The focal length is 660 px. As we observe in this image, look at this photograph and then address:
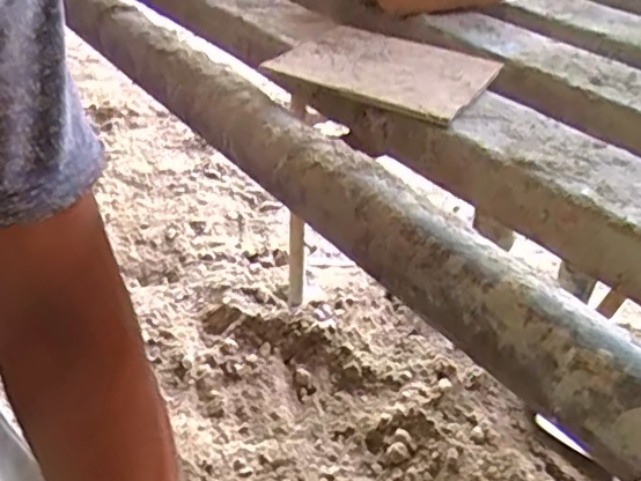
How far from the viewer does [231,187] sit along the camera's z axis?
217.7 cm

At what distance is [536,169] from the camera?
0.300 metres

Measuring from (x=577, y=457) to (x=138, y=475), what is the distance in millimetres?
1249

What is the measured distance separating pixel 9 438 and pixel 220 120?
49.7 cm

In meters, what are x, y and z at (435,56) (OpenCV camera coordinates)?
(0.069, -0.111, 0.397)

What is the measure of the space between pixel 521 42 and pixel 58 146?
29.7cm

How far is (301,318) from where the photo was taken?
1.642 meters

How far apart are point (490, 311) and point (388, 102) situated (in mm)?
145

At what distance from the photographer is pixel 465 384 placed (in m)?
1.549

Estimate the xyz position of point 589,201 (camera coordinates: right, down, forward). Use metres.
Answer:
(0.115, -0.017, 0.282)

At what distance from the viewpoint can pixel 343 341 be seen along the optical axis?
1636 mm

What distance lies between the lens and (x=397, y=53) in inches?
15.81

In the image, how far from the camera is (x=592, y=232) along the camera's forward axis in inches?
10.89

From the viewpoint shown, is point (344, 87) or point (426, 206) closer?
point (426, 206)

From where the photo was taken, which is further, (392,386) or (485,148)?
(392,386)

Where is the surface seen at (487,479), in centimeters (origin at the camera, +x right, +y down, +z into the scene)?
(34.2, 48.8, 134.8)

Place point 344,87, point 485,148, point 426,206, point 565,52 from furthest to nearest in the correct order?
1. point 565,52
2. point 344,87
3. point 485,148
4. point 426,206

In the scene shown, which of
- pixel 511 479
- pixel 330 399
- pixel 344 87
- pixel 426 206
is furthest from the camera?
pixel 330 399

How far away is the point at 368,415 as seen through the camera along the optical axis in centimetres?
148.4

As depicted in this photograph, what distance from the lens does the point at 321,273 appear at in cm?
179.9

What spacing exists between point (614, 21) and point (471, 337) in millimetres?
348

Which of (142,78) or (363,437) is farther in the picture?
(363,437)

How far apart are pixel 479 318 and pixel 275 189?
0.436 feet
